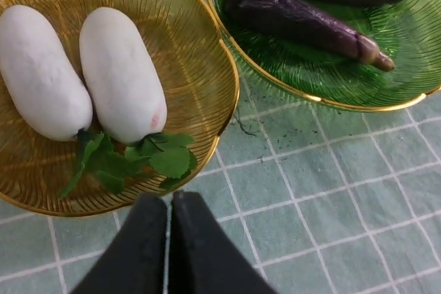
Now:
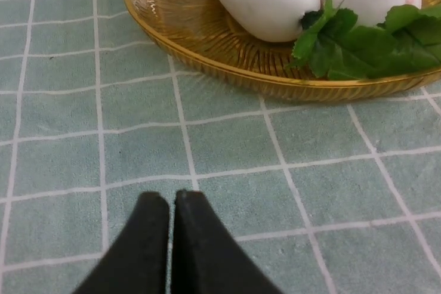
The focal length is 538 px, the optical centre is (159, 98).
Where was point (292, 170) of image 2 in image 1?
[64, 266]
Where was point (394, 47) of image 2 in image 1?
[138, 169]
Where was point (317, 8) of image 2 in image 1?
[87, 125]
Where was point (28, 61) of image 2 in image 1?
out of view
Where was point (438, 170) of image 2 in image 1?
hidden
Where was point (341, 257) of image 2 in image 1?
out of view
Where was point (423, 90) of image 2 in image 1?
hidden
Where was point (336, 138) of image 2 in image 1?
[98, 231]
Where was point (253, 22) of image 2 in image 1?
[39, 131]
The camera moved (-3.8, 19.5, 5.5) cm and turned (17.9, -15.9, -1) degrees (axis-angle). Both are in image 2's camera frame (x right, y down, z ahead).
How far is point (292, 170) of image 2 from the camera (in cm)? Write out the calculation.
Match in image 1: (64, 266)
Lens distortion: small
Without the rotation = (64, 266) rotated by (-17.9, 15.9, 1) degrees = (208, 475)
Disparity in y = 475 − 170 = 305 px
Pixels from centre = 475 − 98 = 377 px
Depth = (focal length × move down − pixels from centre × move ahead) / disparity = (538 × 19.5 − 377 × 5.5) / 305 = (10491 − 2073.5) / 305 = 8417.5 / 305 = 27.6 cm
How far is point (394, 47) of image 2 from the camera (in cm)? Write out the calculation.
Match in image 1: (138, 169)
Lens distortion: small
Without the rotation = (138, 169) rotated by (-17.9, 15.9, 1) degrees = (294, 361)
Disparity in y = 361 − 47 = 314 px
Pixels from centre = 361 − 98 = 263 px
Depth = (focal length × move down − pixels from centre × move ahead) / disparity = (538 × 19.5 − 263 × 5.5) / 314 = (10491 − 1446.5) / 314 = 9044.5 / 314 = 28.8 cm
